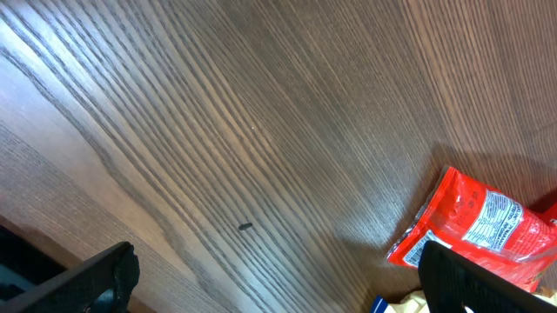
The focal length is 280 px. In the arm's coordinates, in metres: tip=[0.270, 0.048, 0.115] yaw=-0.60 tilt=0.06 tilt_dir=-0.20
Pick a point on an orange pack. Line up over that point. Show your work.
Orange pack: pixel (471, 217)
Spot straight below the gripper: (269, 130)
Gap right in the picture ≈ 0.171 m
Gap up in the picture ≈ -0.075 m
Picture right, in the arm's axes = (cos(yaw), sin(yaw)) = (cos(-0.60), sin(-0.60)) = (0.825, -0.565)
Picture up, in the arm's axes = (-sin(yaw), cos(yaw)) = (0.565, 0.825)
Move = gap right × picture right + gap up × picture up = 0.171 × (0.825, -0.565) + (-0.075) × (0.565, 0.825) = (0.099, -0.158) m
Target = tip + move = (0.270, 0.048) + (0.099, -0.158) = (0.369, -0.110) m
Distance to move = √(0.099² + (-0.158)²) = 0.186 m
Lined up to begin with (within 0.02 m)? 0.186 ≥ 0.02, so no
